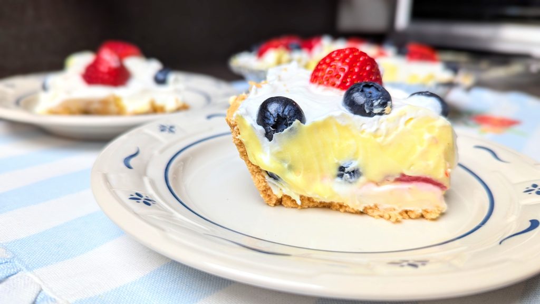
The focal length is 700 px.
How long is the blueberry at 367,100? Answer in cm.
1.7 cm
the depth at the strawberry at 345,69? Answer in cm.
26.1 cm
